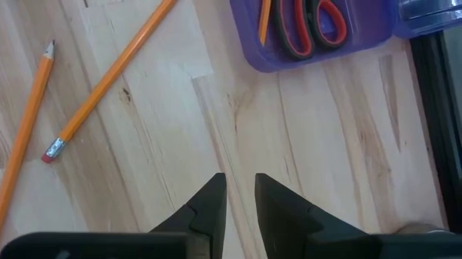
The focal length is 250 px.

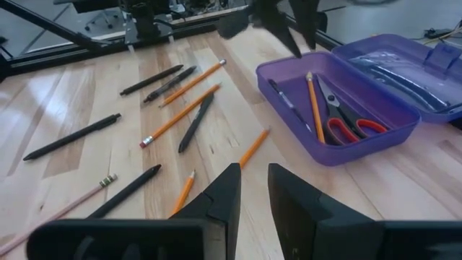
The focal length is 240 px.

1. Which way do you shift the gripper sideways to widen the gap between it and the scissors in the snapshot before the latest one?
left
